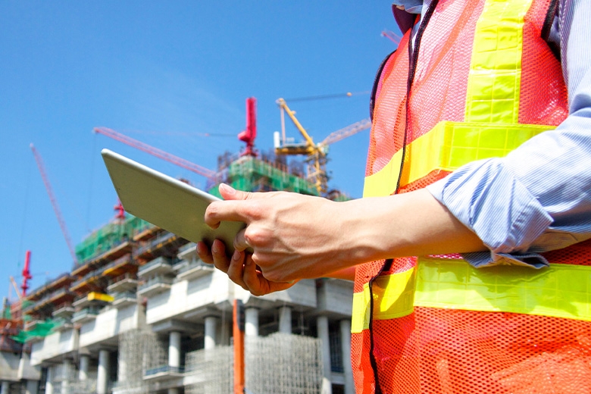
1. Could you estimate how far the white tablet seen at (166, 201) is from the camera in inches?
39.7
